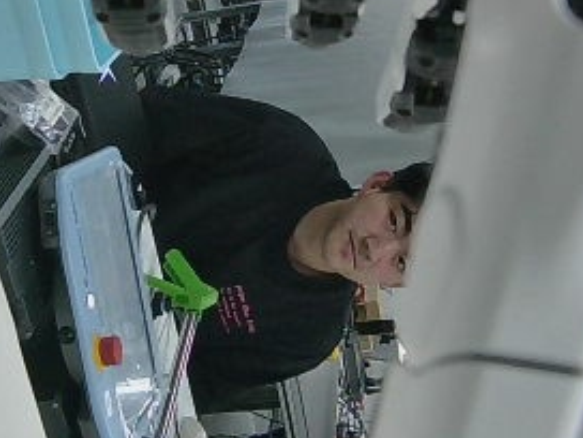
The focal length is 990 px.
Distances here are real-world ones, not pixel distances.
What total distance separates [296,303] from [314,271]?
0.070 meters

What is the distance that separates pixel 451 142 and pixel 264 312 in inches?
64.79

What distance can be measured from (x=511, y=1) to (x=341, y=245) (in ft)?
5.013

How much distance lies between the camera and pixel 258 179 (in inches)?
66.25

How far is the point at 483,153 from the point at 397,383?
2.7 cm

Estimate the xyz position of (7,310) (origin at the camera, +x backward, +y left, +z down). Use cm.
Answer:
(-78.2, 22.7, 7.3)

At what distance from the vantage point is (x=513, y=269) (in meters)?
0.089

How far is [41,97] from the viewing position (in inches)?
38.42

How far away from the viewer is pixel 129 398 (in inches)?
39.86

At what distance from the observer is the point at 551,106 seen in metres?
0.082

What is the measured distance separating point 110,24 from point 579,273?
0.110 metres

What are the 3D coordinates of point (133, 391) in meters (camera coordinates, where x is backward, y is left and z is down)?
(-1.024, 0.163, 0.178)

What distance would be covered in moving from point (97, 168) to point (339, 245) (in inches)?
26.31

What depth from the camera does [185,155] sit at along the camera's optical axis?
167.8cm

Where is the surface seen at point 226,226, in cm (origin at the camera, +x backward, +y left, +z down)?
(-168.6, 11.2, 1.3)

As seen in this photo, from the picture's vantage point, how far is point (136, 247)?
109.8cm

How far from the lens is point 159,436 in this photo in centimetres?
109.4

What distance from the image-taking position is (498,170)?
0.283 ft
